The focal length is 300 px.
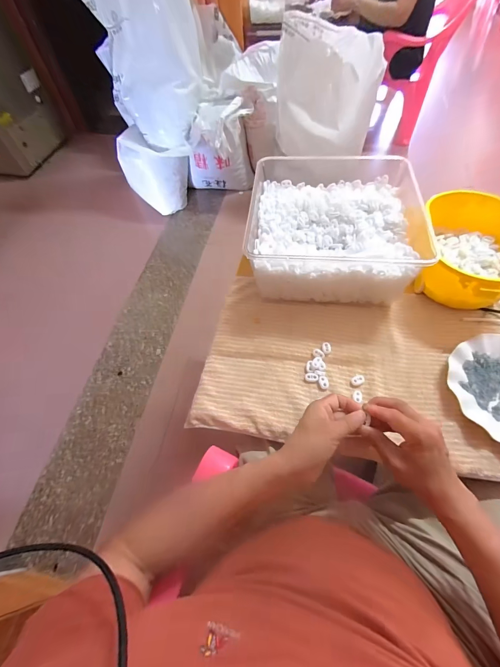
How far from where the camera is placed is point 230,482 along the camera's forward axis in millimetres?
358

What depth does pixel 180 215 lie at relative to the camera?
156.2 centimetres

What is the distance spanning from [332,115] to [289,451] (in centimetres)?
129.8

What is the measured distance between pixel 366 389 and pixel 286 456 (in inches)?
7.64

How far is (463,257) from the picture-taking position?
552 mm

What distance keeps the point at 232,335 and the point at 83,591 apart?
0.390m

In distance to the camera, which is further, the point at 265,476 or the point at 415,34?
the point at 415,34

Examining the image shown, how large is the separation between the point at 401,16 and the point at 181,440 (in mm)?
2014

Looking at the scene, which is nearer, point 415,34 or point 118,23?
point 118,23

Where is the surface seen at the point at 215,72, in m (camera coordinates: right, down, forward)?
(-0.195, -1.455, 1.653)

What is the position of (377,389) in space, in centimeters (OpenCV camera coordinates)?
(20.6, 9.1, 47.9)

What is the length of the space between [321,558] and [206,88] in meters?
1.984

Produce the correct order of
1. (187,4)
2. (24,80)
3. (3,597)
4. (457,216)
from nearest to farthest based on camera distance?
(457,216), (3,597), (187,4), (24,80)

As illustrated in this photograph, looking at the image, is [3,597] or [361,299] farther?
[3,597]

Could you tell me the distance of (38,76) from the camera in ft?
6.391

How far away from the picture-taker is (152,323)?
1205 millimetres

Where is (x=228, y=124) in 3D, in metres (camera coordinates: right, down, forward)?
(-0.097, -0.948, 1.344)

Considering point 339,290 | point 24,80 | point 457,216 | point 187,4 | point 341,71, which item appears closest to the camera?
point 339,290

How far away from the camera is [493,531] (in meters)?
0.323

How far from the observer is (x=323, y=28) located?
108.4cm

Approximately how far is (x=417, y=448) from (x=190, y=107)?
1.618m

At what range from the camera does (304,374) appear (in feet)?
1.665

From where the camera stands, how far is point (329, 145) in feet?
4.077
